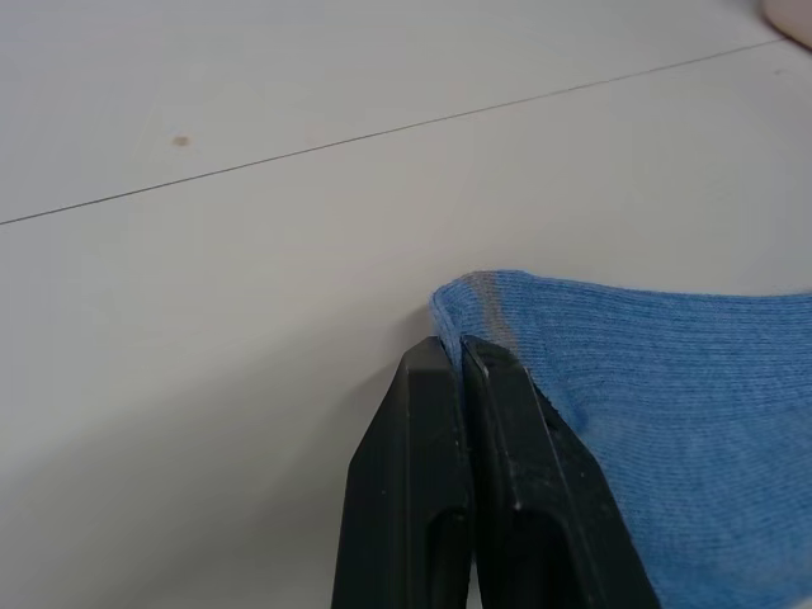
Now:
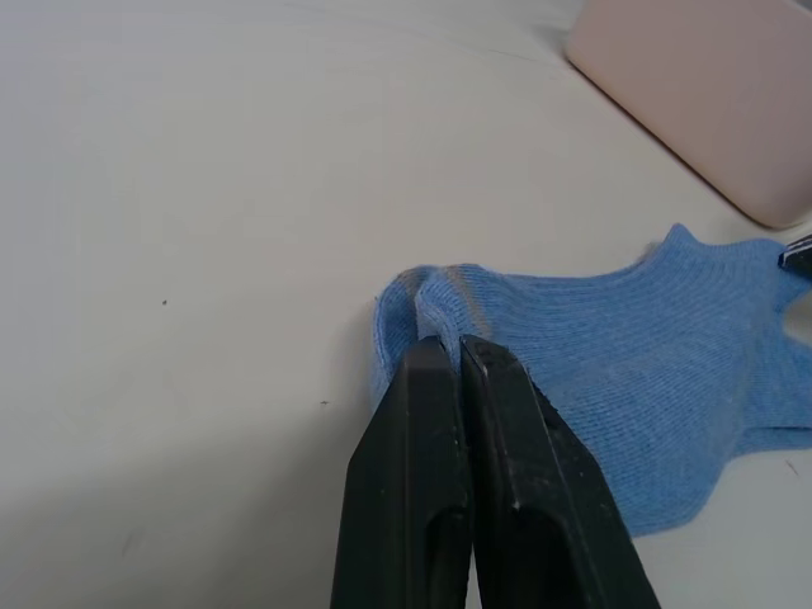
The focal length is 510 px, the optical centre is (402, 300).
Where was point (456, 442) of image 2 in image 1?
on the gripper
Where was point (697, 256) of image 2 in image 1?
out of view
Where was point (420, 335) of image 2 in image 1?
moved
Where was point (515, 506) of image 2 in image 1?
on the gripper
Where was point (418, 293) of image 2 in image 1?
moved
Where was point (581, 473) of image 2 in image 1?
on the gripper
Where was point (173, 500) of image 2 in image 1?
out of view
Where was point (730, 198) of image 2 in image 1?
out of view
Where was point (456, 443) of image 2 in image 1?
on the gripper
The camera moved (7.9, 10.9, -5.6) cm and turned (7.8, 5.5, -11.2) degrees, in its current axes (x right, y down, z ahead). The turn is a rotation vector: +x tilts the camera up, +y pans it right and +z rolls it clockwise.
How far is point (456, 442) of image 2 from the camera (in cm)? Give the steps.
In image 1: it moves with the camera, so can't triangulate
Depth ≈ 6.5 cm
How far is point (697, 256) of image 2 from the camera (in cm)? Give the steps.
In image 1: out of view, so can't triangulate
Depth ≈ 20.6 cm
